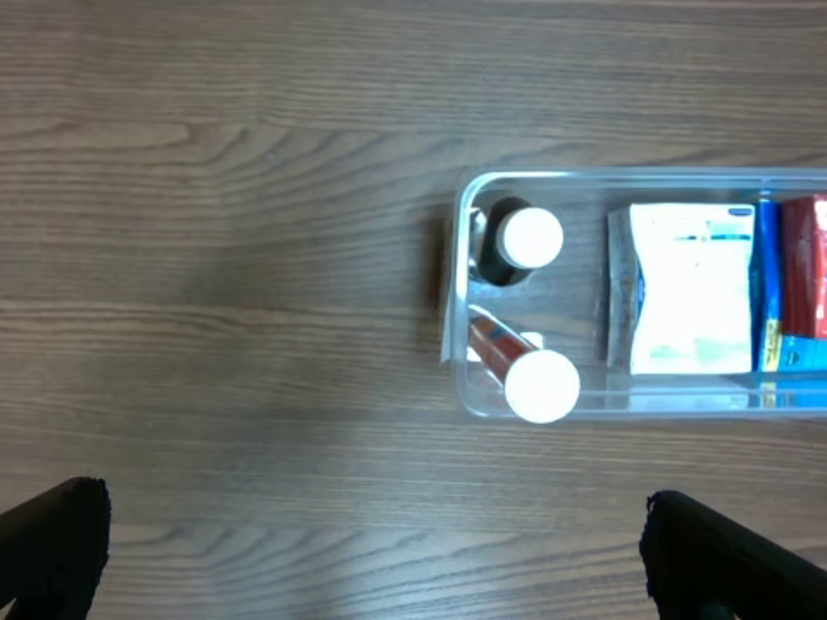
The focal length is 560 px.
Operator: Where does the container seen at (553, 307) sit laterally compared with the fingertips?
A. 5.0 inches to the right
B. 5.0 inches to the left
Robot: A. 5.0 inches to the right
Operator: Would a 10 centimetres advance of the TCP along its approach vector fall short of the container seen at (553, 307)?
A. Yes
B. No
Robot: A. Yes
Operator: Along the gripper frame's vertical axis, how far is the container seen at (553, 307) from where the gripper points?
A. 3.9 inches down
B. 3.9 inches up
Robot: A. 3.9 inches down
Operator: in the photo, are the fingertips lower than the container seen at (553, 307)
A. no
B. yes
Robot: B. yes
